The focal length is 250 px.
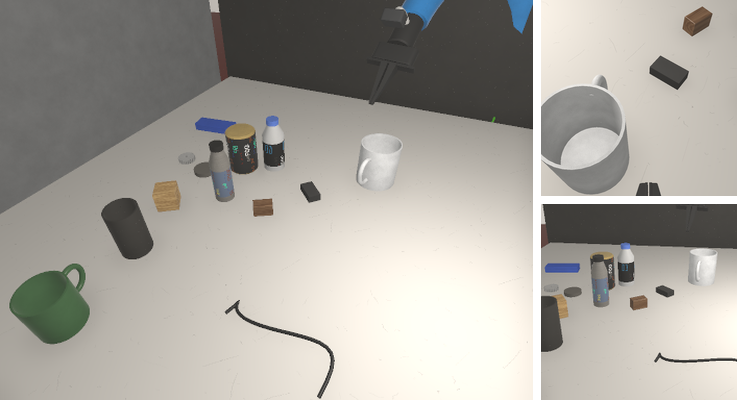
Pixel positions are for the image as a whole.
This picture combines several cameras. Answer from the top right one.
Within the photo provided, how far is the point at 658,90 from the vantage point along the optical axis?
37.4 centimetres

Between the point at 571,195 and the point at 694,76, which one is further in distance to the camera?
the point at 694,76

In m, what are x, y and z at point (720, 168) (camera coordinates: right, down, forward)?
(0.102, 0.089, 0.311)

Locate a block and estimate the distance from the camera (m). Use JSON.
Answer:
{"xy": [668, 72], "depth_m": 0.372}

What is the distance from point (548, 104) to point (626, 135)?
85mm

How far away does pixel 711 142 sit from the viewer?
0.330 meters

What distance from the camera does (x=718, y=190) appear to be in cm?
29.7

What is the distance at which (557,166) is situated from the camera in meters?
0.212

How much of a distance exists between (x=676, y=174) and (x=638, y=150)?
0.057m

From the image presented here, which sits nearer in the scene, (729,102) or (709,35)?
(729,102)

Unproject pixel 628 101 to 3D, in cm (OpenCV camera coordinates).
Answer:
(-1.6, 0.5, 36.5)

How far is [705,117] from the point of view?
0.350m

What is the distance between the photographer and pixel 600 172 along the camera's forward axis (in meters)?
0.235

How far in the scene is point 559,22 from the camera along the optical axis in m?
0.454

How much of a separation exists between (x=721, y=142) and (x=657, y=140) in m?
0.086

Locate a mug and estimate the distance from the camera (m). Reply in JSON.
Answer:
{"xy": [582, 136], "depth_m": 0.331}

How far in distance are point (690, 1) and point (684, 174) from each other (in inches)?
13.26

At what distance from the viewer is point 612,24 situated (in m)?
0.452
